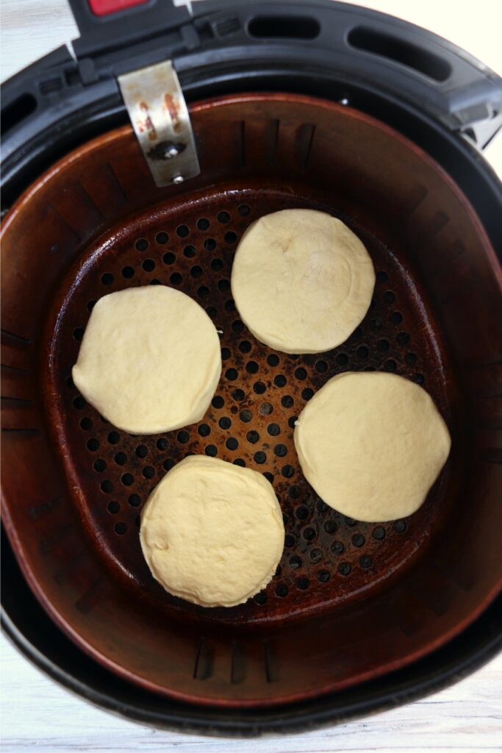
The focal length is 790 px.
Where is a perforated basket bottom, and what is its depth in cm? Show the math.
Position in the image: (241, 403)
Endpoints: (145, 213), (340, 601)
Size in pixels = sqrt((340 - 145)**2 + (601 - 213)**2) = 434 px
Physical size ~ 20.6 cm
Distance = focal length * physical size / size in pixels = 790 * 20.6 / 434 = 37.5 cm
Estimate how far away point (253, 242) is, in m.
0.365
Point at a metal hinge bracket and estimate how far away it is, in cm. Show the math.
Position in the image: (160, 122)
Endpoints: (144, 68), (180, 182)
Size in pixels = sqrt((180 - 144)**2 + (182 - 68)**2) = 120 px
Physical size ~ 4.8 cm
Distance = focal length * physical size / size in pixels = 790 * 4.8 / 120 = 31.6 cm
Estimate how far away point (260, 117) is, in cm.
33.2
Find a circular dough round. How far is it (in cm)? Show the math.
Position in the image: (371, 444)
Endpoints: (314, 396), (427, 493)
Size in pixels = sqrt((427 - 314)**2 + (493 - 396)**2) = 149 px
Physical size ~ 6.8 cm
Distance = focal length * physical size / size in pixels = 790 * 6.8 / 149 = 36.1 cm
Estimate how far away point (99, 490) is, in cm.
37.0
